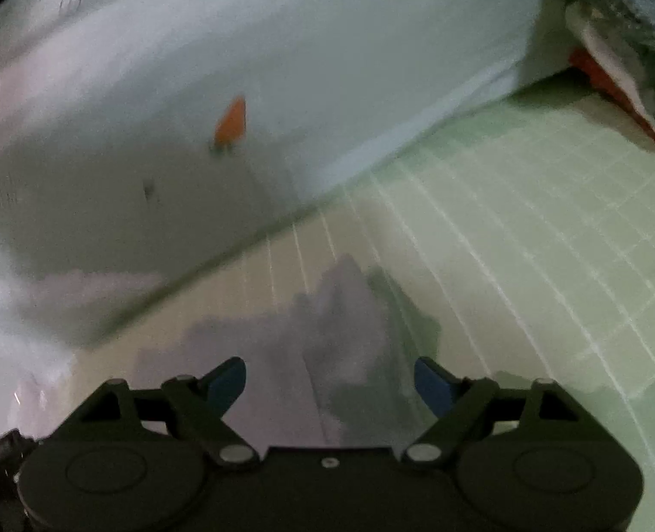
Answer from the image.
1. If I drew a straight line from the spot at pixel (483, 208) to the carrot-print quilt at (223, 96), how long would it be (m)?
Approximately 0.275 meters.
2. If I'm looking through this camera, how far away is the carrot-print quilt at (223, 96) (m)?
It's 0.277 meters away.
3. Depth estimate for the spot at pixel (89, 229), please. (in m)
I'd estimate 0.352 meters.
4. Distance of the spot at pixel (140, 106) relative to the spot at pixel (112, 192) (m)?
Around 0.124 meters, point to point.
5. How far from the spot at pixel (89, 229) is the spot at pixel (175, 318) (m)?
About 0.181 meters apart.
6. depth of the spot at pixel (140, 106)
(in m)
0.250 meters or so.
